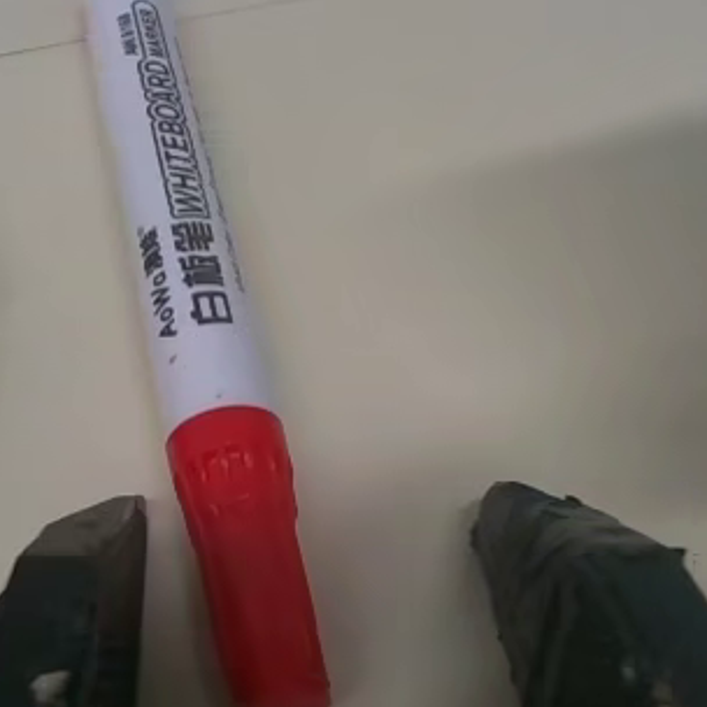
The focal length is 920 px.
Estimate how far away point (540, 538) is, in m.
0.087
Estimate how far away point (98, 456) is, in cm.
11.2
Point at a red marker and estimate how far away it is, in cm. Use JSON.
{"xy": [229, 450], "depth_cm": 9.8}
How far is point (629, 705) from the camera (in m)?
0.067
